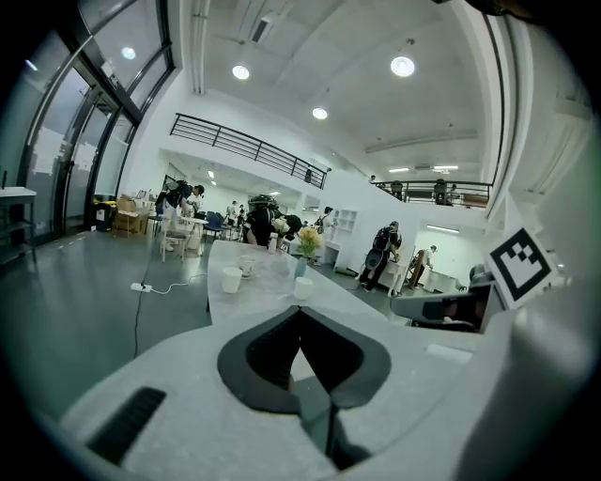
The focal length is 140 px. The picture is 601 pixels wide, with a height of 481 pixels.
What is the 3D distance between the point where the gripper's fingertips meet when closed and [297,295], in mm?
477

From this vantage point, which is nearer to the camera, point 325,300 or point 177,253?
point 325,300

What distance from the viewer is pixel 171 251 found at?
208.7 cm

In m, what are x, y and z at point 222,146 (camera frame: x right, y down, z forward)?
(-2.503, -2.893, 3.746)

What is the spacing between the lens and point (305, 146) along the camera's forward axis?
207.00 inches

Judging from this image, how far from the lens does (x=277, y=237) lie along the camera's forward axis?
4.086 ft

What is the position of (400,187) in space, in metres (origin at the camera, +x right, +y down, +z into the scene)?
(3.927, -1.925, 4.731)

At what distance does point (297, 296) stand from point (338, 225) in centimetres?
427.4

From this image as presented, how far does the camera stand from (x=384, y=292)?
2972 mm

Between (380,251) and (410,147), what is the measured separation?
5549mm

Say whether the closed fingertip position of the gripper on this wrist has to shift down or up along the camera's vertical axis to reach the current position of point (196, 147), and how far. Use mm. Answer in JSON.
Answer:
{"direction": "up", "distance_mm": 2793}

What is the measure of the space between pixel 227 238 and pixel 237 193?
2258 mm

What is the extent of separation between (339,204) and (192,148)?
5149mm

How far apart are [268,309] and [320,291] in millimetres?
315

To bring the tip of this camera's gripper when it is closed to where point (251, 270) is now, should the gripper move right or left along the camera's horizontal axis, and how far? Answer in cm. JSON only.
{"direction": "left", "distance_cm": 22.2}

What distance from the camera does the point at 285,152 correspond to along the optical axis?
4.864 meters

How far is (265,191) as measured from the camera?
5.546 m

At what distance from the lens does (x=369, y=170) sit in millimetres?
6481

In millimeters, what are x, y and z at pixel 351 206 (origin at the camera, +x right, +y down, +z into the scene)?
(1666, -983, 4406)

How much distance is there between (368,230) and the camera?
3.804m

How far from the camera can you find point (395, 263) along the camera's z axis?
2812 millimetres

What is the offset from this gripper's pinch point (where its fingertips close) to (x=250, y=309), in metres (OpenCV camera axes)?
(-0.163, 0.173, 0.286)

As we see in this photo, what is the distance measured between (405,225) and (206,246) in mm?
4939

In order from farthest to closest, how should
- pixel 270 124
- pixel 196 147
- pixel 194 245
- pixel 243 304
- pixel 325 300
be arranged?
pixel 270 124 → pixel 196 147 → pixel 194 245 → pixel 325 300 → pixel 243 304

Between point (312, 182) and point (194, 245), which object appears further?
point (312, 182)

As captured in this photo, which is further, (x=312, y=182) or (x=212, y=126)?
(x=312, y=182)

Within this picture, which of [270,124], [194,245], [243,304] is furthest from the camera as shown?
[270,124]
